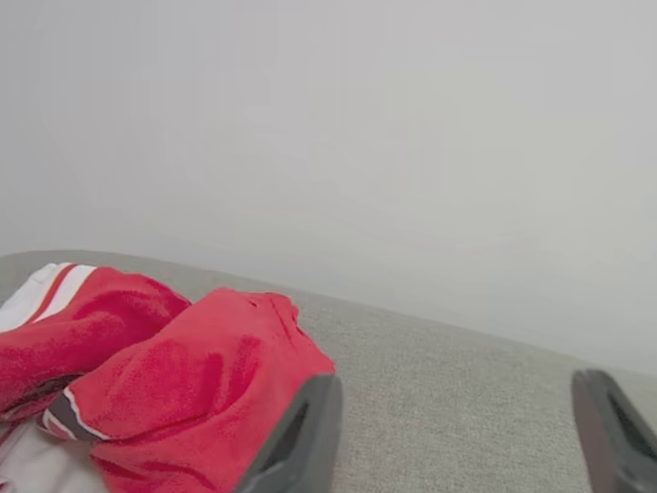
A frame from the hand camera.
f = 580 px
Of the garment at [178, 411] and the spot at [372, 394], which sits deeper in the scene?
spot at [372, 394]

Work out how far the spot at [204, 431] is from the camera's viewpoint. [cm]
23.1

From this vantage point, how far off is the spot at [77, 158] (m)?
0.627

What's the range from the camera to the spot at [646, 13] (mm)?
462

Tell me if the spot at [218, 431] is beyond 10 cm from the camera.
yes

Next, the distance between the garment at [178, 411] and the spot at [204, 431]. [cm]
1.4

